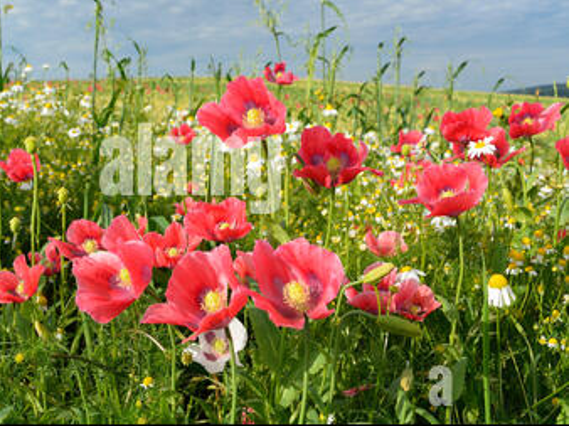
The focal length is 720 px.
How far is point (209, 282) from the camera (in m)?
0.594
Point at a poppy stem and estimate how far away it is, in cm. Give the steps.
Location: (305, 376)
Edges: (302, 423), (307, 319)
Span in pixels = √((307 − 302)² + (423 − 319)²) = 104 px
Physical span ≈ 8.6 cm
Distance from the camera = focal length × physical span ÷ span in pixels = 720 × 8.6 ÷ 104 = 59.5 cm
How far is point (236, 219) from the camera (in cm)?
72.3
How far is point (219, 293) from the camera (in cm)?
59.0
